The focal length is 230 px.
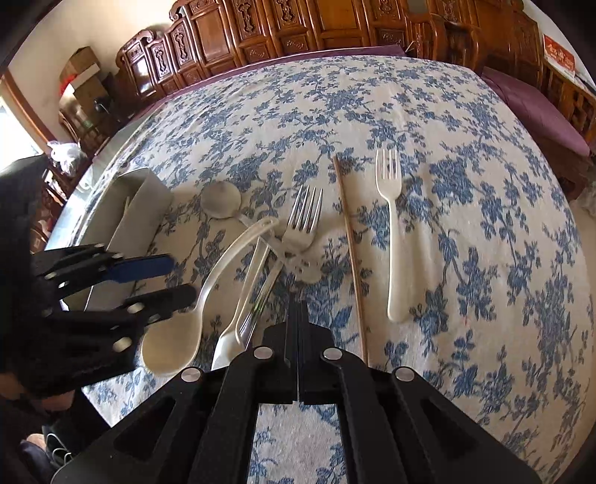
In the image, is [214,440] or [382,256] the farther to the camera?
[382,256]

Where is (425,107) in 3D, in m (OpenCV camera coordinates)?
(0.187, -0.209, 0.244)

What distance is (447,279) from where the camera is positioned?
144mm

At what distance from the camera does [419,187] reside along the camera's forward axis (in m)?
0.185

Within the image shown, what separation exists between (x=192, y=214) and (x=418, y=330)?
0.252m

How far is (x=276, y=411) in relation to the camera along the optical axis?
0.132 metres

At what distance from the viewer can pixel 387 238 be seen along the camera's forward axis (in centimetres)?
17.3

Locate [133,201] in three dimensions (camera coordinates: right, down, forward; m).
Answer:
(-0.186, -0.057, 0.208)

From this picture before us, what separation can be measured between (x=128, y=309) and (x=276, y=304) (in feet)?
0.347

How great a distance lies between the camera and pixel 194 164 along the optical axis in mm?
294

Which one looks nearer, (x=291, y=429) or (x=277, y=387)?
(x=277, y=387)

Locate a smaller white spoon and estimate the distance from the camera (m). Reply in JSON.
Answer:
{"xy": [242, 293], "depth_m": 0.181}

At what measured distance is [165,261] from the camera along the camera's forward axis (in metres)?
0.163

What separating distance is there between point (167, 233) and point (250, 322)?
0.160 metres

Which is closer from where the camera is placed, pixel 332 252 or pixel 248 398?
pixel 248 398

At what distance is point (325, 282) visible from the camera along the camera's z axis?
16.9 cm

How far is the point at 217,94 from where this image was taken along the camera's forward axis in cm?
44.3

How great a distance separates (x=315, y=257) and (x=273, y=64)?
42.37 inches
